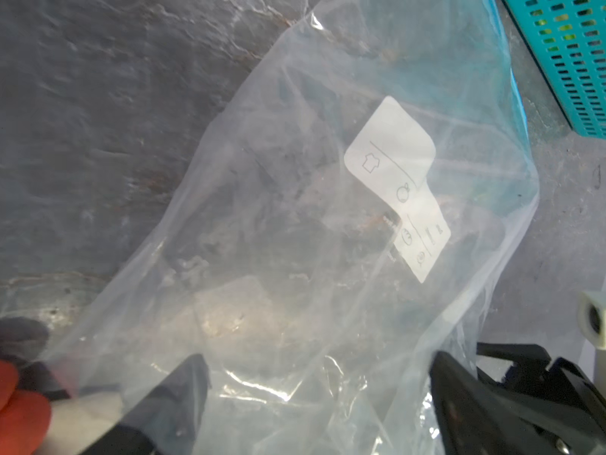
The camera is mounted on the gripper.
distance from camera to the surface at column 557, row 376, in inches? Roughly 8.1 inches.
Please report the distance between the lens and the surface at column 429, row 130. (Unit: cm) About 18.5 centimeters.
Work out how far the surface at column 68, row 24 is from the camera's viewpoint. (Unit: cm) Depth: 9.4 centimeters.
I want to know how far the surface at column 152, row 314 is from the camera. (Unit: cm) The surface at column 152, row 314 sits about 12.4 centimeters away.
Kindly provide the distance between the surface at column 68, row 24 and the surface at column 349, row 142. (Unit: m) Close to 0.130 meters.
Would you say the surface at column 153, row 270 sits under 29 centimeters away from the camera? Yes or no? yes
